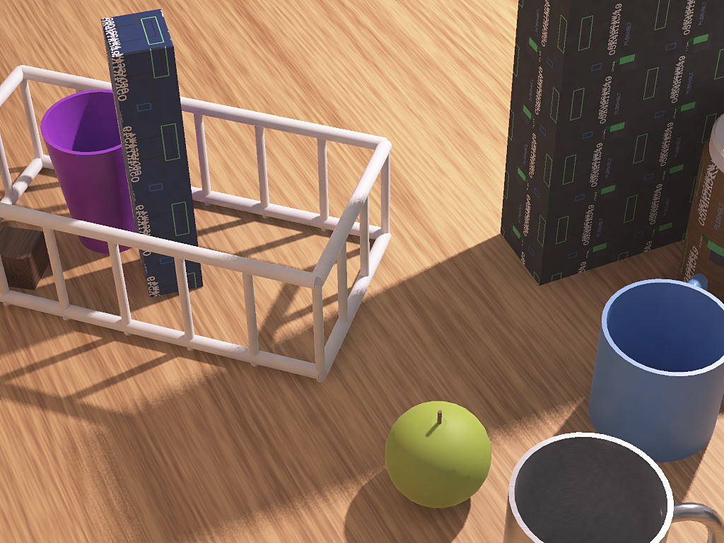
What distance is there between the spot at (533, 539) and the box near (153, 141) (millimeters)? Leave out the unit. 364
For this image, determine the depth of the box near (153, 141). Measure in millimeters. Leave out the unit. 914
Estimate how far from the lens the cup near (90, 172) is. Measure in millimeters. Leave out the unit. 975
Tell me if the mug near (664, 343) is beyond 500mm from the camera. Yes.
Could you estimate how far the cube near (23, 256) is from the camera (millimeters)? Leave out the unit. 995
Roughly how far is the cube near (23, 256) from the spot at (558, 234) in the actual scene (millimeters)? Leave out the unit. 371
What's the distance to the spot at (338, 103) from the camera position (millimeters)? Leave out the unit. 1166
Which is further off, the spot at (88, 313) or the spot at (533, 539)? spot at (88, 313)
